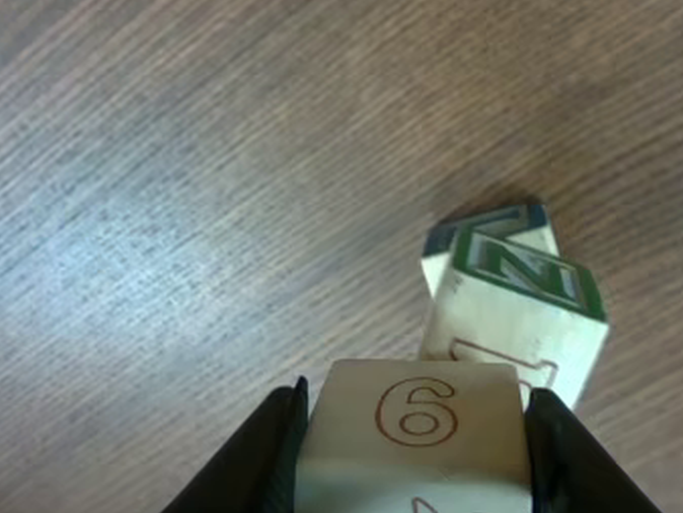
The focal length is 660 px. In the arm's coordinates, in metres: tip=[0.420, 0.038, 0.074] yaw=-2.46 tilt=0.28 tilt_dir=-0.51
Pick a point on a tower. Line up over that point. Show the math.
Tower: at (515, 321)
Going straight down, the gripper lands at: (414, 420)
Offset right in the picture ≈ 0.015 m
Offset up in the picture ≈ 0.006 m
Picture right, in the arm's axes = (cos(yaw), sin(yaw)) = (cos(-2.46), sin(-2.46)) = (-0.777, -0.630)
Picture up, in the arm's axes = (-sin(yaw), cos(yaw)) = (0.630, -0.777)
Move = offset right × picture right + offset up × picture up = 0.015 × (-0.777, -0.630) + 0.006 × (0.630, -0.777) = (-0.008, -0.014) m
New position = tip + move = (0.420, 0.038) + (-0.008, -0.014) = (0.412, 0.024) m
Length of the move = √((-0.008)² + (-0.014)²) = 0.016 m
Lined up to begin with (within 0.02 m)? 0.016 < 0.02, so yes
